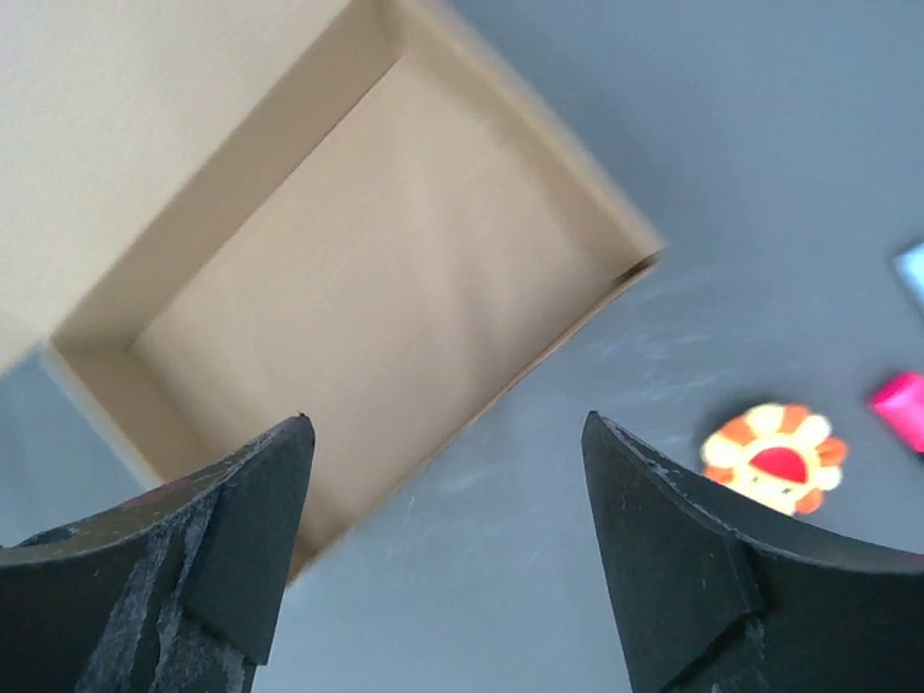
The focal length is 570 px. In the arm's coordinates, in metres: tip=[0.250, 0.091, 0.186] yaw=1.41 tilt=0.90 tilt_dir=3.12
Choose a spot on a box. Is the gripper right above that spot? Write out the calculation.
Box: at (399, 234)
Where the gripper would land: (503, 393)
Offset right in the image ≈ -0.060 m
Offset up in the image ≈ 0.090 m
Image right, in the arm's axes = (cos(yaw), sin(yaw)) = (cos(1.41), sin(1.41)) = (0.160, 0.987)
Image up, in the arm's axes = (-sin(yaw), cos(yaw)) = (-0.987, 0.160)
Move = offset right * image right + offset up * image up = -0.060 * (0.160, 0.987) + 0.090 * (-0.987, 0.160) = (-0.098, -0.045) m
New position = tip + move = (0.250, 0.091) + (-0.098, -0.045) = (0.152, 0.046) m
Length of the move = sqrt((-0.098)^2 + (-0.045)^2) = 0.108 m
Lined up (within 0.02 m)? 0.108 >= 0.02, so no
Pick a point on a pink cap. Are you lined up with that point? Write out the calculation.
Pink cap: at (897, 403)
Where the gripper would land: (503, 393)
Offset right in the image ≈ 0.198 m
Offset up in the image ≈ -0.001 m
Image right, in the arm's axes = (cos(yaw), sin(yaw)) = (cos(1.41), sin(1.41)) = (0.160, 0.987)
Image up, in the arm's axes = (-sin(yaw), cos(yaw)) = (-0.987, 0.160)
Move = offset right * image right + offset up * image up = 0.198 * (0.160, 0.987) + (-0.001) * (-0.987, 0.160) = (0.033, 0.195) m
New position = tip + move = (0.250, 0.091) + (0.033, 0.195) = (0.283, 0.286) m
Length of the move = sqrt(0.033^2 + 0.195^2) = 0.198 m
Lined up (within 0.02 m)? 0.198 >= 0.02, so no
